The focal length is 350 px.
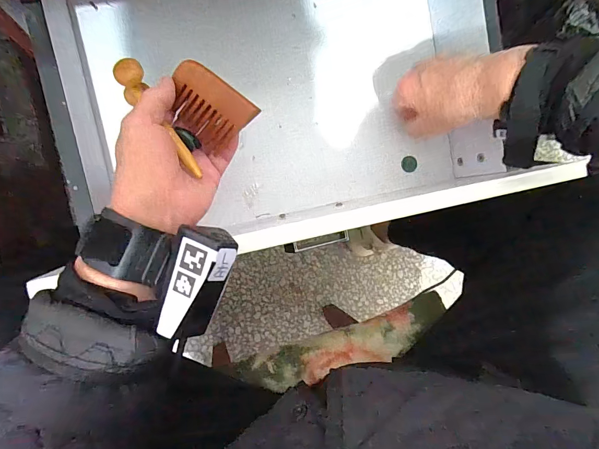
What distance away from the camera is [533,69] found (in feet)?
0.862

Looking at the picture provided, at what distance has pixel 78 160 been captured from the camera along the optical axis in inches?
10.86

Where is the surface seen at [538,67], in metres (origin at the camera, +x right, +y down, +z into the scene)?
(0.167, -0.111, 0.261)

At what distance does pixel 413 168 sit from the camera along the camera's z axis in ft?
1.465

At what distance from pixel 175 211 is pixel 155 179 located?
24 mm

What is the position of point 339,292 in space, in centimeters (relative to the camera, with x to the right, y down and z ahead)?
(8.3, 14.7, 76.4)

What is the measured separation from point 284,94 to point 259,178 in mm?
102

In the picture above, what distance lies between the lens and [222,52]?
0.387 m

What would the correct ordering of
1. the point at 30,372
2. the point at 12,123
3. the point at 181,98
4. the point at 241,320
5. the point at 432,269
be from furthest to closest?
1. the point at 432,269
2. the point at 241,320
3. the point at 12,123
4. the point at 181,98
5. the point at 30,372

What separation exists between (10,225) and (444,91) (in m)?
0.487

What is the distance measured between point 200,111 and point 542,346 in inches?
15.04

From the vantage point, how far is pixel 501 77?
276 millimetres

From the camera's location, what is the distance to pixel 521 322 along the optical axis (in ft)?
1.234

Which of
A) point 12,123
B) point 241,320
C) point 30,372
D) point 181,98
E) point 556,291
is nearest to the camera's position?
point 30,372

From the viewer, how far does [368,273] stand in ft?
2.560

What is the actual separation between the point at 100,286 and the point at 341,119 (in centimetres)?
32.2

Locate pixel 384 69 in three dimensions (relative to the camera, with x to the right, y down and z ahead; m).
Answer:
(0.100, -0.188, 0.429)

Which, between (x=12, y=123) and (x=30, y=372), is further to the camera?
(x=12, y=123)

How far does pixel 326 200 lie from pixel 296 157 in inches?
2.52

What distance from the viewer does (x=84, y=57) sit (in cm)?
33.9

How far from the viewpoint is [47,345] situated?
178mm

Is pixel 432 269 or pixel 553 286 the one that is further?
pixel 432 269

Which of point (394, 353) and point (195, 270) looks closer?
point (195, 270)
